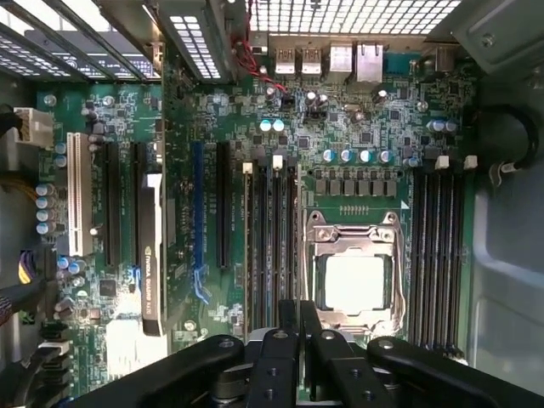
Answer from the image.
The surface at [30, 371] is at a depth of twenty-two centimetres.
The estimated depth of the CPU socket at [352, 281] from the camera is twenty-four centimetres.
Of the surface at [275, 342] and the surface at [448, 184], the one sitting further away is the surface at [448, 184].
